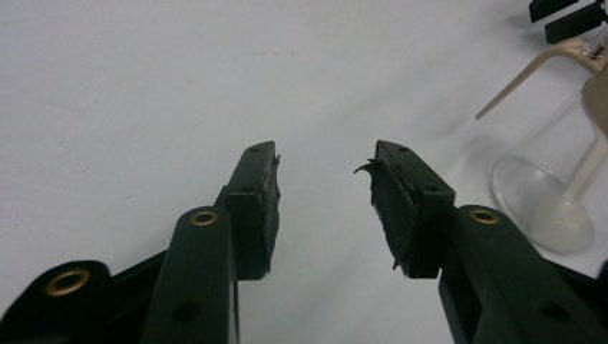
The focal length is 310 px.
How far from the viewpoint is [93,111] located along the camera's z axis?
0.633 ft

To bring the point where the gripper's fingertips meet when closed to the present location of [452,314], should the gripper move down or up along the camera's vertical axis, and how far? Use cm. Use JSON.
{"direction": "down", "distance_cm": 3.6}

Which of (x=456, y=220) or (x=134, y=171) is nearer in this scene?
(x=456, y=220)

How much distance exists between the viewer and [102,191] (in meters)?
0.166

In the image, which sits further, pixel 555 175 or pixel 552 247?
pixel 555 175

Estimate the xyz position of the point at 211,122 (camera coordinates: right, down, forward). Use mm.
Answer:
(-61, -33, 205)

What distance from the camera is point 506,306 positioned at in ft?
0.161

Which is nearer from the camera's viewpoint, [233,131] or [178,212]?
[178,212]

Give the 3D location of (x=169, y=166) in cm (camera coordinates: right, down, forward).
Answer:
(-7.8, -0.3, 18.1)

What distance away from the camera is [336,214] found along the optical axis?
184mm

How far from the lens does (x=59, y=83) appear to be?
20.0 cm

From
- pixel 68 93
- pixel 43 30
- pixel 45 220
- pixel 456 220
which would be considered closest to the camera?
pixel 456 220

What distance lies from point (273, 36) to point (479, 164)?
196 mm

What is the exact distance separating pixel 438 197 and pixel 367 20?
0.287 m

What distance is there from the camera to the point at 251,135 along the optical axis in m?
0.204

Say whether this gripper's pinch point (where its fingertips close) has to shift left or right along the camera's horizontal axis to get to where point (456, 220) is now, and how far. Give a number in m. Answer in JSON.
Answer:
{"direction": "right", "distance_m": 0.031}

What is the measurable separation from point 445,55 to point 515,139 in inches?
4.22

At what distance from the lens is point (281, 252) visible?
16.5 centimetres

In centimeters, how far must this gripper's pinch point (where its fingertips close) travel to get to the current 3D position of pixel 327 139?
10.8

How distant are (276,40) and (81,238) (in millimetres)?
203

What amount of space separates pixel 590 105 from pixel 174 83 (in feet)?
0.804

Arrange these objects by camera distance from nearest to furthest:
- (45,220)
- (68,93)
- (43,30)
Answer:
(45,220) → (68,93) → (43,30)

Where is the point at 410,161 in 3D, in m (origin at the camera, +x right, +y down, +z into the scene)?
(0.031, -0.003, 0.090)

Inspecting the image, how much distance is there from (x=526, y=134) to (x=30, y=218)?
1.117 feet

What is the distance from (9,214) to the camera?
151mm

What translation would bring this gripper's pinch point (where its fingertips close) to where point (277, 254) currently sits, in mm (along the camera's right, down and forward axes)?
(-19, 48, 56)

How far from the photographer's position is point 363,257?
0.172m
